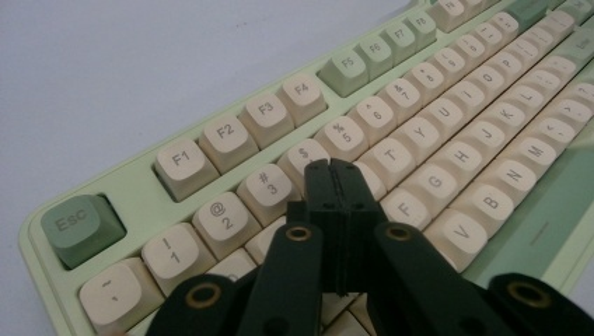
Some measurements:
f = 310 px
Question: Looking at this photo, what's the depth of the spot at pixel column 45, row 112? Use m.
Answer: 0.17 m.

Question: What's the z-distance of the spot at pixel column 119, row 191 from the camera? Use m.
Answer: 0.11 m.

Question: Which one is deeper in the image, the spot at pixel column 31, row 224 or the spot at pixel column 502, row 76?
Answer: The spot at pixel column 502, row 76.

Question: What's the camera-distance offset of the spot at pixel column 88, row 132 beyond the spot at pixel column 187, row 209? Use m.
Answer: 0.05 m.

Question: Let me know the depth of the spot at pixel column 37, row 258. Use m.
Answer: 0.10 m.

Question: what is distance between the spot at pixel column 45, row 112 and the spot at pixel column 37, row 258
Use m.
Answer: 0.11 m.

